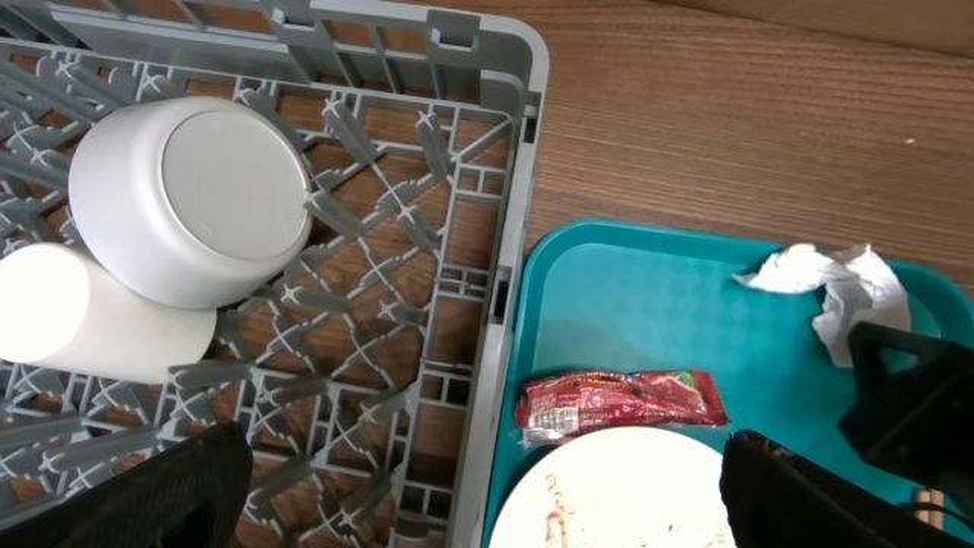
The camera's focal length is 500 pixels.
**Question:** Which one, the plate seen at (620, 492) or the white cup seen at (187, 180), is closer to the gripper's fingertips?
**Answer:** The white cup

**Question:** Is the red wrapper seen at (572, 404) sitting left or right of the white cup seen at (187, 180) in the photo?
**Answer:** Right

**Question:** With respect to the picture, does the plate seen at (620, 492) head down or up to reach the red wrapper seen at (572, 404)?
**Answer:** Up

